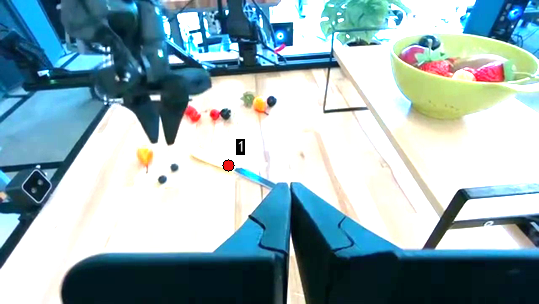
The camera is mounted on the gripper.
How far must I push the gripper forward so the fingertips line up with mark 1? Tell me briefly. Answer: Looks like 35.7 centimeters.
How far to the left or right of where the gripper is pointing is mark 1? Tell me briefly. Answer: 8.2 centimeters to the left.
